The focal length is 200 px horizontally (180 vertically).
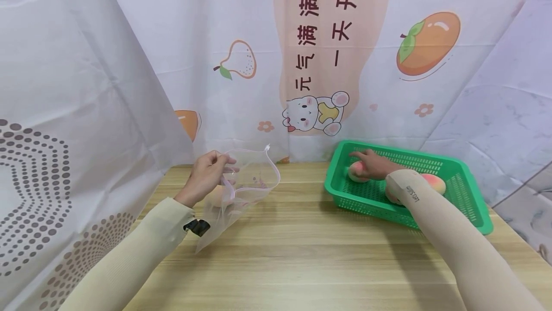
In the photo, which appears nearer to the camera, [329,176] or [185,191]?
[185,191]

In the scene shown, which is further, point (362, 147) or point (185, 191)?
point (362, 147)

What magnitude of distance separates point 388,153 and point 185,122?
2.012 feet

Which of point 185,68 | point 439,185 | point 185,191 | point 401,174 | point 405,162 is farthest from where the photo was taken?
point 405,162

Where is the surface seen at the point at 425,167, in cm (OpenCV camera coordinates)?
(44.7, 4.0, 60.8)

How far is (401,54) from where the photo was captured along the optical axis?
491 millimetres

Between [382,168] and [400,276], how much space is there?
10.07 inches

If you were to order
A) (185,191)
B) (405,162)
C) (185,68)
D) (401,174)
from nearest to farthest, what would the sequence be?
(185,191) → (401,174) → (185,68) → (405,162)

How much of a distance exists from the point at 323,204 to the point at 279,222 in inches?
5.62

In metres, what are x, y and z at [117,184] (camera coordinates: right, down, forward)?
(-0.403, 0.079, 0.501)

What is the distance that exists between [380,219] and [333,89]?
40.8cm

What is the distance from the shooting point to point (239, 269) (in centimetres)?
44.5

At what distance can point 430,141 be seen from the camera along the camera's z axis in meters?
0.658

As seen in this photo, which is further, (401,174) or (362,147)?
(362,147)

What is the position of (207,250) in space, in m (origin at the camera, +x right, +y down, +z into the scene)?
(-0.173, 0.256, 0.488)

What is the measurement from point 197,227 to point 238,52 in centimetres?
43.9

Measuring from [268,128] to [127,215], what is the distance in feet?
1.501

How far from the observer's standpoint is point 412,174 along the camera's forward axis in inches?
16.72

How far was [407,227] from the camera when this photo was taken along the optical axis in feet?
1.701

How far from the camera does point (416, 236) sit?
1.628 feet

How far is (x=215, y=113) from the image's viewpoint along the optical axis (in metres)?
0.602

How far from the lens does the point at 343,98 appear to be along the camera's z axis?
1.829ft

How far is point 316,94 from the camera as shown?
565mm
